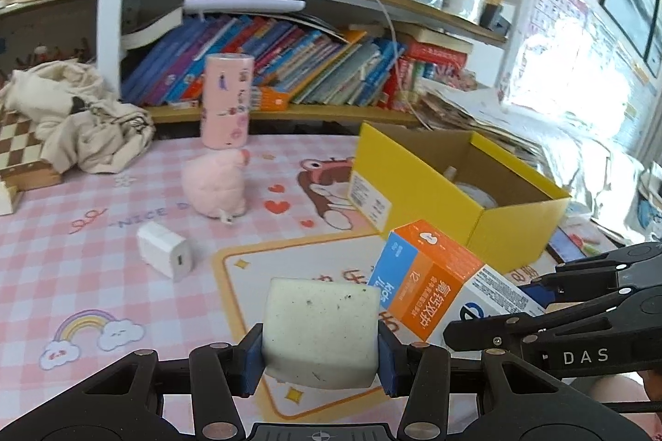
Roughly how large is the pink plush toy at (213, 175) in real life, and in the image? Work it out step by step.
Actual size ~ 8.0 cm
Edges: (212, 218), (215, 150)
Size in the image = sqrt((215 - 212)**2 + (218 - 150)**2) = 68 px
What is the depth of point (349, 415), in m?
0.245
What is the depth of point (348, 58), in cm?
71.3
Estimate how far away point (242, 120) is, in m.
0.560
